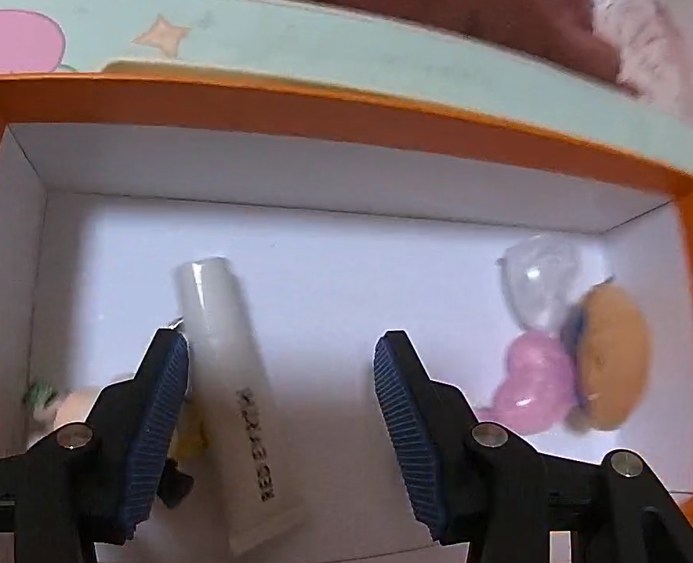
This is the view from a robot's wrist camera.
(1) What's the depth of the orange box at (325, 103) in this frame?
A: 10.3 centimetres
B: 6.1 centimetres
Solution: A
(2) What is the distance between the camera and the white tube at (238, 401)?
A: 17.7 centimetres
B: 35.6 centimetres
C: 12.5 centimetres
D: 25.1 centimetres
Solution: C
(3) how far away is the spot at pixel (426, 332) from the camera in this shot
A: 17.1 centimetres
B: 41.0 centimetres
C: 26.5 centimetres
Solution: A
